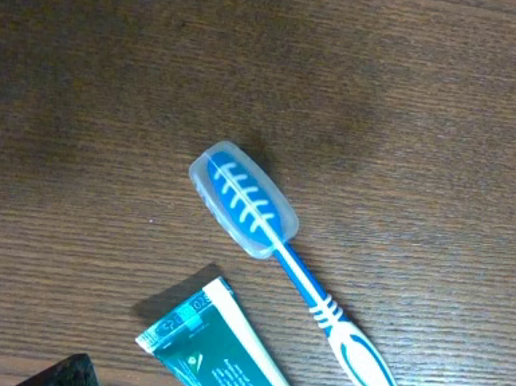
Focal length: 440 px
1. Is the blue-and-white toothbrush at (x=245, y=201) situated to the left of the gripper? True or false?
true
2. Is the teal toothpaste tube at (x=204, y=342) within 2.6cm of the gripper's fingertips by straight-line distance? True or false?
false
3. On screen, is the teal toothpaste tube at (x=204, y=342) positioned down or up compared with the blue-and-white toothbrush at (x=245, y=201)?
down
